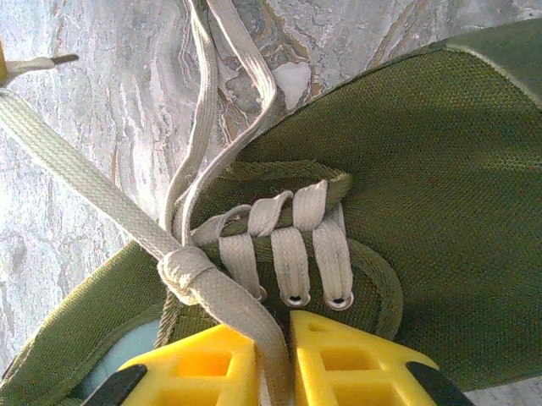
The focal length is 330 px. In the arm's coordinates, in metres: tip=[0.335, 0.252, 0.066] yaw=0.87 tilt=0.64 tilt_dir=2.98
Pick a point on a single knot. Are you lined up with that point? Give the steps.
Single knot: pixel (185, 272)
Spot straight below the gripper: (275, 328)
Error right in the picture ≈ -0.015 m
Error up in the picture ≈ 0.018 m
Picture right, in the arm's axes = (cos(yaw), sin(yaw)) = (cos(0.87), sin(0.87)) = (0.645, 0.764)
Picture up, in the arm's axes = (-sin(yaw), cos(yaw)) = (-0.764, 0.645)
Move = error right × picture right + error up × picture up = -0.015 × (0.645, 0.764) + 0.018 × (-0.764, 0.645) = (-0.023, 0.000) m
Target = tip + move = (0.335, 0.252) + (-0.023, 0.000) = (0.312, 0.252) m
Length of the move = √((-0.023)² + 0.000²) = 0.023 m
Lined up (within 0.02 m)? 0.023 ≥ 0.02, so no
